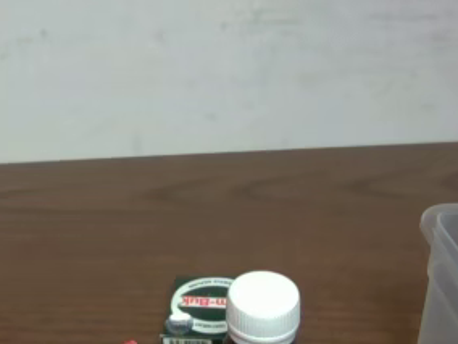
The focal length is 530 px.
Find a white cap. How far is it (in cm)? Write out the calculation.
Pixel: (262, 293)
Opposite edges: (226, 311), (299, 311)
Apparent span = 299 − 226 = 73 px
Real span ≈ 2.9 cm
Depth = focal length × real span ÷ apparent span = 530 × 2.9 ÷ 73 = 21.1 cm
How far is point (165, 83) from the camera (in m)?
0.576
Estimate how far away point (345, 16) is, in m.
0.536
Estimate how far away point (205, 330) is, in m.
0.323
